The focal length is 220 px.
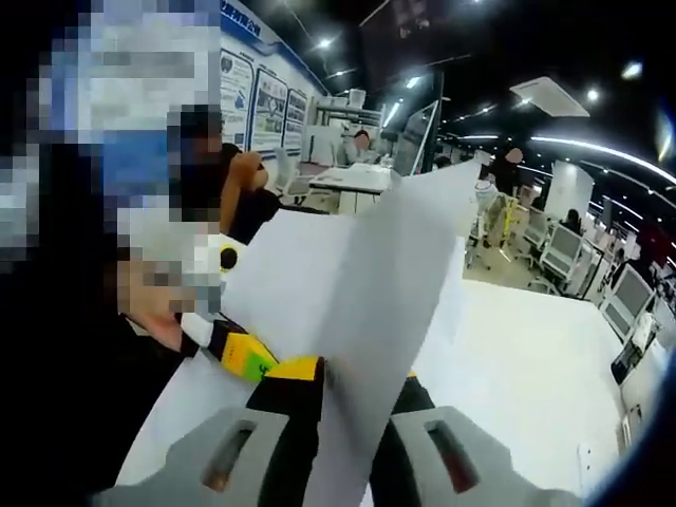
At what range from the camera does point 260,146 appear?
2.541 m

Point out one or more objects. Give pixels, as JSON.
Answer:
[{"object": "white table", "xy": [528, 359]}]

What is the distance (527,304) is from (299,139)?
4.132m

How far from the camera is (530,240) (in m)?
2.422

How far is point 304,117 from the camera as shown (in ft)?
11.641

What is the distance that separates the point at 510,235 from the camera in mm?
3094

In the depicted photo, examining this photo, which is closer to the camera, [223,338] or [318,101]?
[223,338]

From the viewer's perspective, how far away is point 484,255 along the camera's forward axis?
2694mm

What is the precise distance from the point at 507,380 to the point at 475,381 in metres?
0.063

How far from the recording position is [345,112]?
395.1 cm

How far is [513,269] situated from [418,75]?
3024mm

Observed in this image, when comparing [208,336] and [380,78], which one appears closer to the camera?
[208,336]

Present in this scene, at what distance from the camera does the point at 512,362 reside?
0.243 m

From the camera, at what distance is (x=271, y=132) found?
2.693 m

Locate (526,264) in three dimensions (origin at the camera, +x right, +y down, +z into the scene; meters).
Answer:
(2.984, 0.133, 2.612)

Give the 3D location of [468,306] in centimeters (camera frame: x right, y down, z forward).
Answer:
(24.7, 9.7, 36.7)

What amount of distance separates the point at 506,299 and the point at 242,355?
0.528m

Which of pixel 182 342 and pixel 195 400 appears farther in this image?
pixel 182 342
